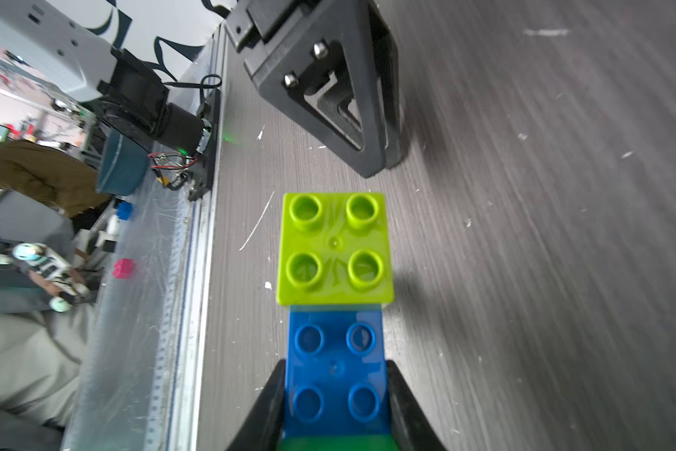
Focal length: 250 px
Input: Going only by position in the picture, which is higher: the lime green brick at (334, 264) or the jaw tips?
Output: The lime green brick at (334, 264)
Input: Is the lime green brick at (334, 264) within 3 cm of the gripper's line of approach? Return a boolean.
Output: False
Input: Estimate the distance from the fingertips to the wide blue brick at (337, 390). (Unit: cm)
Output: 2.4
